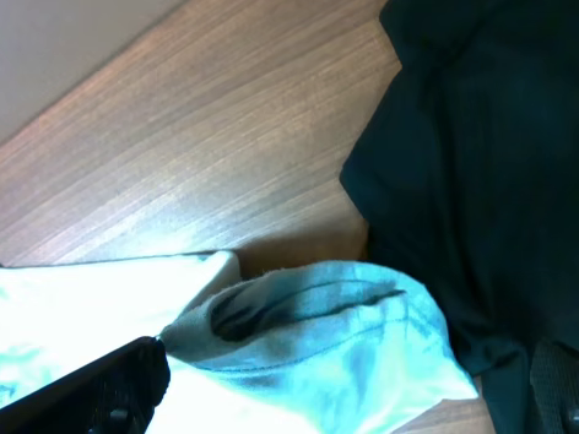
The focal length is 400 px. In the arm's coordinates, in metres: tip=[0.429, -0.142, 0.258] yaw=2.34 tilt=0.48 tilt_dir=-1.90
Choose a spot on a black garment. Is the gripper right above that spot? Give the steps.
Black garment: at (542, 178)
Going straight down, the gripper lands at: (420, 253)
Offset right in the picture ≈ 0.099 m
Offset up in the picture ≈ 0.063 m
Picture right, in the arm's axes = (cos(yaw), sin(yaw)) = (cos(2.34), sin(2.34)) = (-0.696, 0.718)
Picture up, in the arm's axes = (-sin(yaw), cos(yaw)) = (-0.718, -0.696)
Move = offset right × picture right + offset up × picture up = 0.099 × (-0.696, 0.718) + 0.063 × (-0.718, -0.696) = (-0.114, 0.027) m
Goal = tip + move = (0.429, -0.142) + (-0.114, 0.027) = (0.315, -0.115) m
Length of the move = √((-0.114)² + 0.027²) = 0.117 m
Lined up (within 0.02 m)? 0.117 ≥ 0.02, so no
